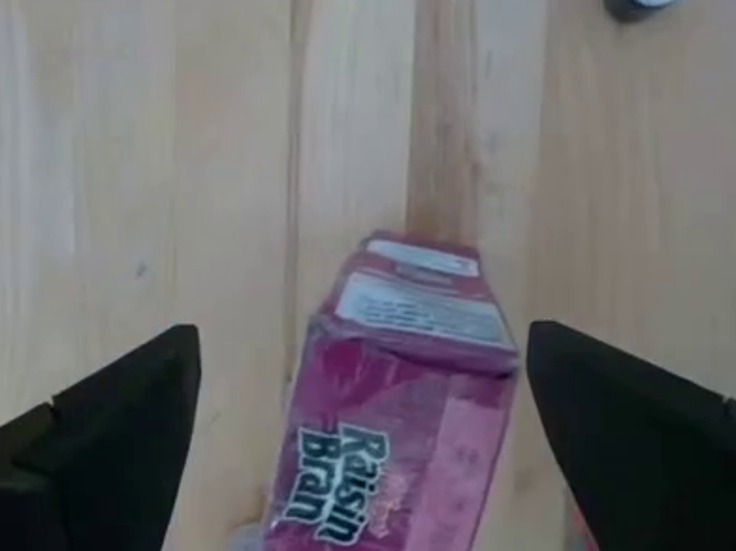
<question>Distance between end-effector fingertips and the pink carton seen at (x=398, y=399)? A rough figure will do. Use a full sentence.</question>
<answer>From the fingertips, the distance to the pink carton seen at (x=398, y=399) comes to 21 mm.</answer>
